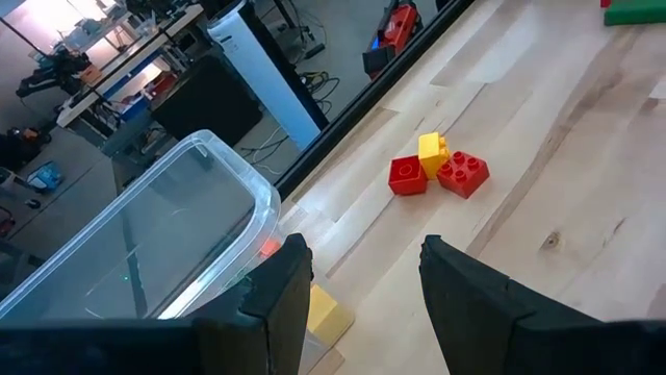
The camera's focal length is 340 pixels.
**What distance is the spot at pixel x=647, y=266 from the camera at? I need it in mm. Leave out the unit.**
206

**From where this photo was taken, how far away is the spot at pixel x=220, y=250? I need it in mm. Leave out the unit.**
393

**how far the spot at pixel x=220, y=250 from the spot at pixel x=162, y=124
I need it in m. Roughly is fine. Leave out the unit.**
2.22

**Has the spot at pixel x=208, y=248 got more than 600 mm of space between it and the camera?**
No

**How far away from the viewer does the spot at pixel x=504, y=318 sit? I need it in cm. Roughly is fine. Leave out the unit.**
6

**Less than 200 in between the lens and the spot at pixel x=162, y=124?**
Yes

